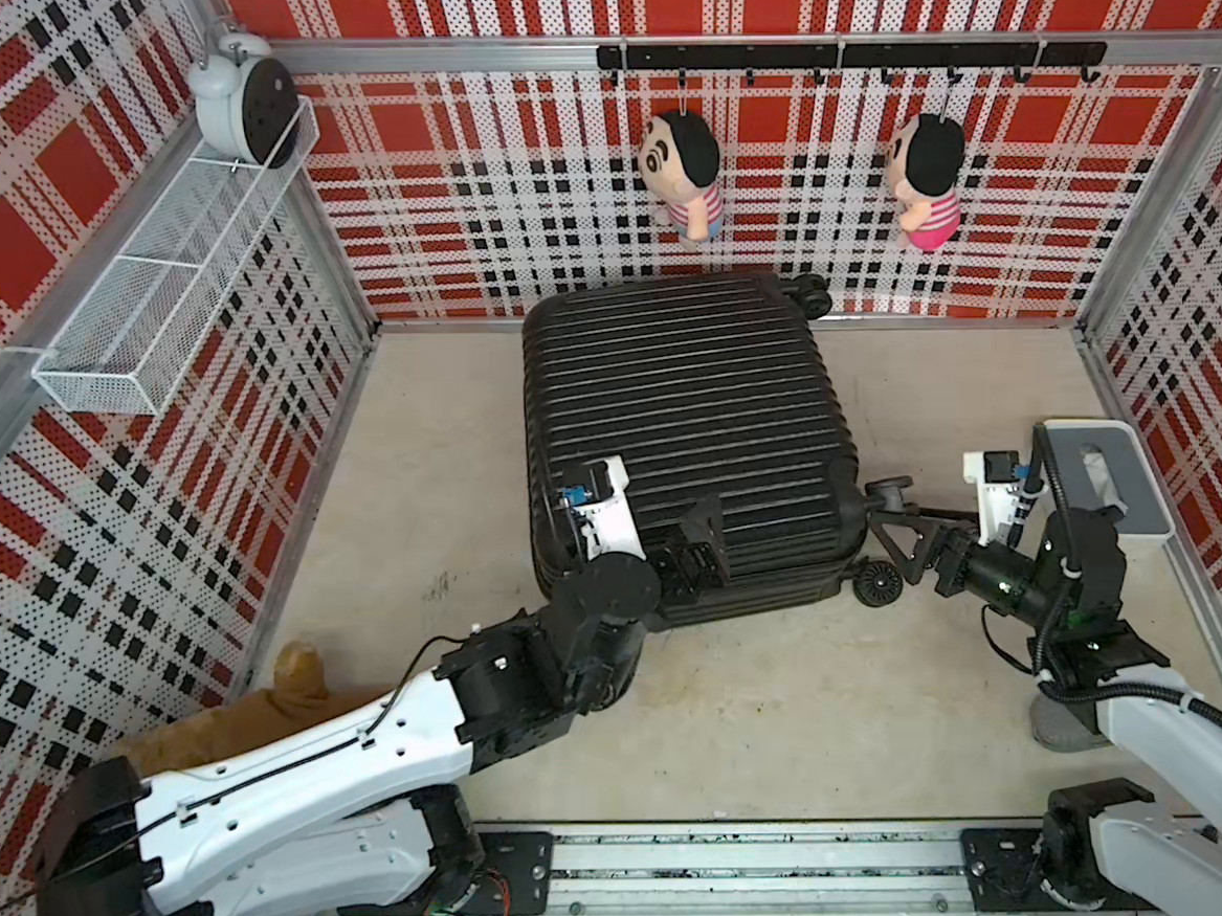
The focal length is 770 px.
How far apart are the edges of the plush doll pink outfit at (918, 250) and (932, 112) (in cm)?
17.5
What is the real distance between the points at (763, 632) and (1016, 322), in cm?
72.0
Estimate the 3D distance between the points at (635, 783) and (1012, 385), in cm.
78.0
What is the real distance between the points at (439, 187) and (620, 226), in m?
0.263
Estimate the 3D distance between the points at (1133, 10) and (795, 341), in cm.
55.1
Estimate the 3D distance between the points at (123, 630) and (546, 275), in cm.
71.5
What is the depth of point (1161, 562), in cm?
97.3
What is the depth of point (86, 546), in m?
0.710
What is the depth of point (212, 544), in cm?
89.7
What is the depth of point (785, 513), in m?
0.766
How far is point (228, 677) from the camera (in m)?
0.922
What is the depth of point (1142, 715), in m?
0.566
